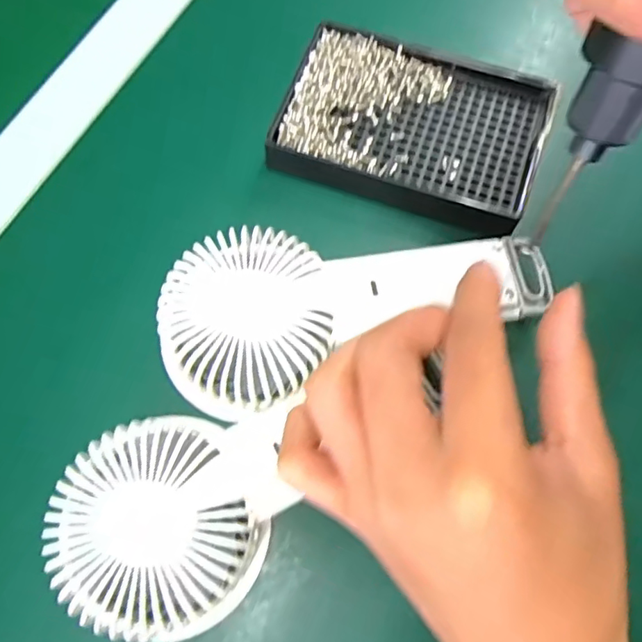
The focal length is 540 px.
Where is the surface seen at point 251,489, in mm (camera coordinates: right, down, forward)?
(-28, 68, 220)

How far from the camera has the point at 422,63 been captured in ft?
1.003

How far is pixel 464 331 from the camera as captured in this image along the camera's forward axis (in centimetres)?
17.4

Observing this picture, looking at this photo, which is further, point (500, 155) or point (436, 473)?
point (500, 155)

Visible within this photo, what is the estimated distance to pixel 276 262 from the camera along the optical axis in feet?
0.792

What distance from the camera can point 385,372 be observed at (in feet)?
0.562

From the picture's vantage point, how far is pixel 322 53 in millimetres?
303

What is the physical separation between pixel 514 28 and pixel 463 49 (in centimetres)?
3.8

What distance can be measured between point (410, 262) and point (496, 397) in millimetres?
112

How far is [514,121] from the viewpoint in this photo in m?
0.297

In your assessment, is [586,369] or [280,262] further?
[280,262]

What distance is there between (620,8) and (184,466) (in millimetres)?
203

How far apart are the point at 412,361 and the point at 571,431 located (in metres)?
0.057

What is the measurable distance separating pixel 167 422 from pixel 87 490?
0.048 metres

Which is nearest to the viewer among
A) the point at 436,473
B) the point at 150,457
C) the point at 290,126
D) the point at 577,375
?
the point at 436,473

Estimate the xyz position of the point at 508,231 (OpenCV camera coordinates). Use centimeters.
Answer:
(9.3, -4.5, 27.0)

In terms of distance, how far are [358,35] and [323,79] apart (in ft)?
0.110

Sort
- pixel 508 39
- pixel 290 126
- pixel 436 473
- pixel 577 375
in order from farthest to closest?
1. pixel 508 39
2. pixel 290 126
3. pixel 577 375
4. pixel 436 473

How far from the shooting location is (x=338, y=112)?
11.71 inches

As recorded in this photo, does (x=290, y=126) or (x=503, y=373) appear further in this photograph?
(x=290, y=126)

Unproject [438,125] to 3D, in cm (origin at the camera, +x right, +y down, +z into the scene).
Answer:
(6.4, -10.7, 29.7)

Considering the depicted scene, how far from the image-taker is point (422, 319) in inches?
7.42

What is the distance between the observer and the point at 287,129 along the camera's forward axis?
28.9 centimetres
